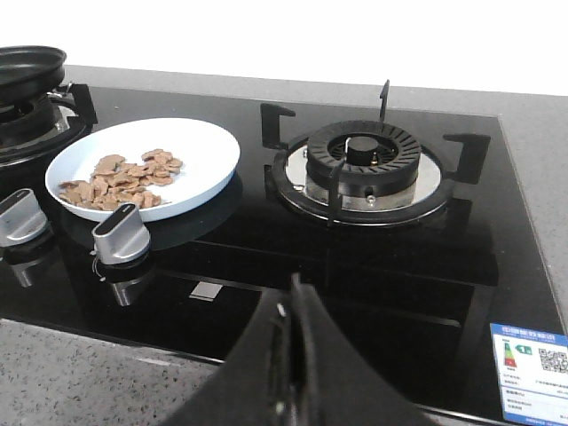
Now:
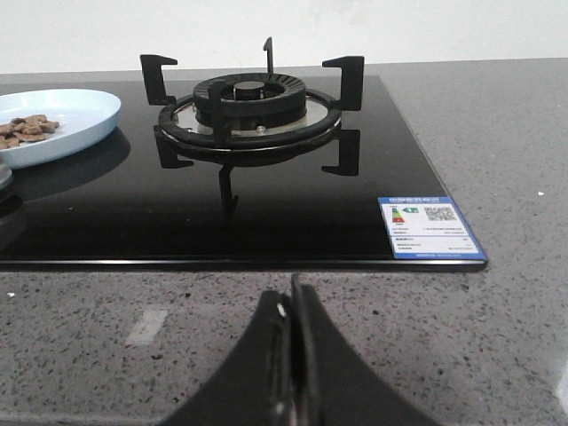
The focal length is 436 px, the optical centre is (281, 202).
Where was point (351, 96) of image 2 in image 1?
[469, 168]
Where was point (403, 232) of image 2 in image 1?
[514, 383]
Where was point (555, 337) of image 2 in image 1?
out of view
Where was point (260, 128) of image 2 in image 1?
[370, 198]
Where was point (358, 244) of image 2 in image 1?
[466, 390]
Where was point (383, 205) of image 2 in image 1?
[495, 336]
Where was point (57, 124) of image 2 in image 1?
[181, 164]
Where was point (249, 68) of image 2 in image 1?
[356, 85]
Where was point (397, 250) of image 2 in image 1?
[506, 408]
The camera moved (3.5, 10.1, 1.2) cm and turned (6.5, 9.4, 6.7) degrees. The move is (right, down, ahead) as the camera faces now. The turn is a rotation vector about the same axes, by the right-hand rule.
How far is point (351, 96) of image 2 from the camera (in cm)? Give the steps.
In image 1: (469, 168)
Lens distortion: small
With the camera's turn undone = (469, 168) rotated by (-6.5, -9.4, -6.7) degrees = (386, 202)
Shift in y = 202 − 96 = 106 px
Pixels from centre = 202 − 202 = 0 px
Depth = (focal length × move down − pixels from centre × move ahead) ÷ shift = (436 × 10.1 − 0 × 1.2) ÷ 106 = (4403.6 − 0) ÷ 106 = 4403.6 ÷ 106 = 41.5 cm
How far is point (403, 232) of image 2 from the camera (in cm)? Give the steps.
In image 1: (514, 383)
Lens distortion: small
With the camera's turn undone = (514, 383) rotated by (-6.5, -9.4, -6.7) degrees = (459, 403)
Shift in y = 403 − 232 = 171 px
Pixels from centre = 403 − 202 = 201 px
Depth = (focal length × move down − pixels from centre × move ahead) ÷ shift = (436 × 10.1 − 201 × 1.2) ÷ 171 = (4403.6 − 241.2) ÷ 171 = 4162.4 ÷ 171 = 24.3 cm
